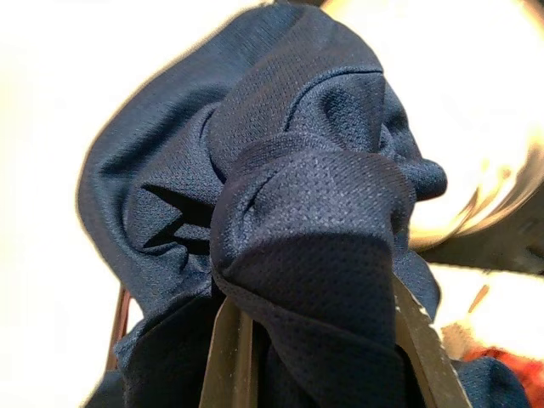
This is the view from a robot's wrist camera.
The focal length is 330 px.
> Compute the depth of the cloth at column 289, row 247 in camera coordinates.
The depth is 73 millimetres.
